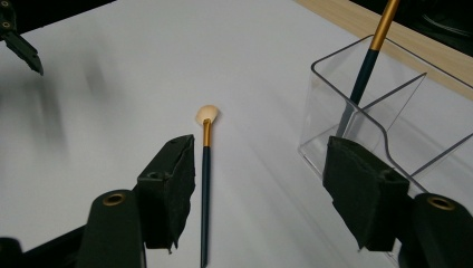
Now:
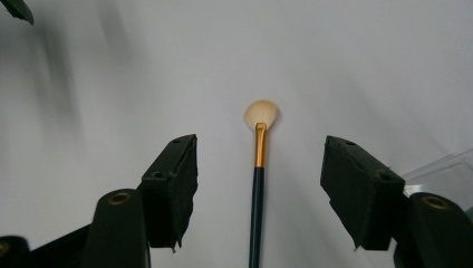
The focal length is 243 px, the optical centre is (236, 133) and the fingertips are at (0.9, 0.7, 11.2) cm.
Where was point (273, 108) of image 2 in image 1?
[215, 109]
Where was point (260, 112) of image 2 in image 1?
[206, 112]
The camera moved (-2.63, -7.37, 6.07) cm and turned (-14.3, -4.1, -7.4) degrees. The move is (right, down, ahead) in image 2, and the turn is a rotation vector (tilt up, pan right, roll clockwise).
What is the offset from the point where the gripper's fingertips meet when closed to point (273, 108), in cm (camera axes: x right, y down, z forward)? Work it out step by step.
Match in image 1: (215, 109)
Lens distortion: small
Without the rotation = (215, 109) rotated by (14.3, 4.1, 7.4) degrees = (239, 44)
Disparity in y = 44 - 108 = -64 px
Pixels from centre = 44 - 133 = -89 px
Depth = (focal length * move down - pixels from centre * move ahead) / disparity = (243 * (-7.37) - (-89) * 6.07) / (-64) = (-1790.91 - (-540.23)) / (-64) = -1250.68 / (-64) = 19.5 cm
Right of the camera = (x - centre x) * depth / focal length = (273 - 236) * 19.5 / 243 = 3.0 cm
Down from the camera = (y - centre y) * depth / focal length = (108 - 133) * 19.5 / 243 = -2.0 cm
From the fingertips = (right, down, depth) - fingertips = (3.0, -2.0, 19.5) - (0.9, 0.7, 11.2) = (2.1, -2.7, 8.3) cm
If I closed now, would that point be between the fingertips? no
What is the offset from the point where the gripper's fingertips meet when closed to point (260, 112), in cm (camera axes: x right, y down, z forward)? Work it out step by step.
Match in image 1: (206, 112)
Lens distortion: small
Without the rotation = (206, 112) rotated by (14.3, 4.1, 7.4) degrees = (230, 46)
Disparity in y = 46 - 112 = -66 px
Pixels from centre = 46 - 133 = -87 px
Depth = (focal length * move down - pixels from centre * move ahead) / disparity = (243 * (-7.37) - (-87) * 6.07) / (-66) = (-1790.91 - (-528.09)) / (-66) = -1262.82 / (-66) = 19.1 cm
Right of the camera = (x - centre x) * depth / focal length = (260 - 236) * 19.1 / 243 = 1.9 cm
Down from the camera = (y - centre y) * depth / focal length = (112 - 133) * 19.1 / 243 = -1.7 cm
From the fingertips = (right, down, depth) - fingertips = (1.9, -1.7, 19.1) - (0.9, 0.7, 11.2) = (1.0, -2.4, 7.9) cm
If I closed now, would that point be between the fingertips? no
